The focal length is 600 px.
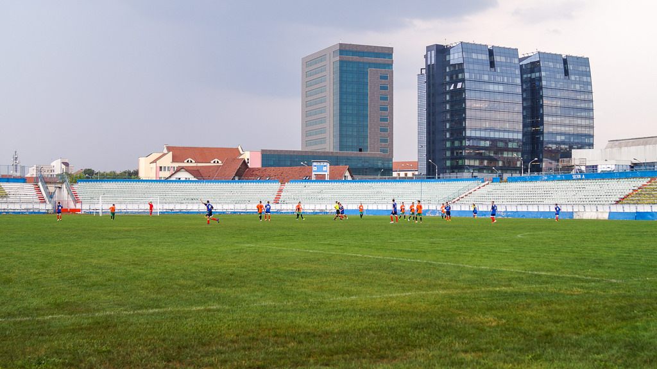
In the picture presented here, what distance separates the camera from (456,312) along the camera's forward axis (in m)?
9.00

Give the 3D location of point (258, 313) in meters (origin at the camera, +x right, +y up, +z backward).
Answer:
(-1.06, -1.94, -9.02)

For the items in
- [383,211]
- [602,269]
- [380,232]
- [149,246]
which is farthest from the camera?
[383,211]

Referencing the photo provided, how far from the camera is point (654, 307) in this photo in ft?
30.6

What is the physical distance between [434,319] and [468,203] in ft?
219

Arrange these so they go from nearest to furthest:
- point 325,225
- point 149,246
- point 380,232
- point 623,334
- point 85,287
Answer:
point 623,334
point 85,287
point 149,246
point 380,232
point 325,225

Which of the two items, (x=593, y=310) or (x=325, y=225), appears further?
(x=325, y=225)

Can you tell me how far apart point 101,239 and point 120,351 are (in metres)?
20.2

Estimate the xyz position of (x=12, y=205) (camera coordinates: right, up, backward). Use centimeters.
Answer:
(-3684, -247, -6988)

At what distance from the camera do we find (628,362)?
247 inches

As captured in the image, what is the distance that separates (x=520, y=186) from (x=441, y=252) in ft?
195

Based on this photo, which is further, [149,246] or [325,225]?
[325,225]

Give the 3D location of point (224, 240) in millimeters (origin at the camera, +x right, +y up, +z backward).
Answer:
(-4368, -2339, -25109)

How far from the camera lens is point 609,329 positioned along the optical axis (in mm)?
7812

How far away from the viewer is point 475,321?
8375 millimetres

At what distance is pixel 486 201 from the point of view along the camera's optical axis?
71.7 m

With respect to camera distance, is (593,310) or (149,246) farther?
(149,246)

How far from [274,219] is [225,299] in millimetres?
45738

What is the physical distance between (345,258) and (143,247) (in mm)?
7930

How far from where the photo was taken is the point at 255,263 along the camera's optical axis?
52.4 ft

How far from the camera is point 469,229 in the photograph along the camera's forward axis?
3528cm

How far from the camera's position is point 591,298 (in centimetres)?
1015

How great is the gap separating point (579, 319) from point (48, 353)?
689 cm
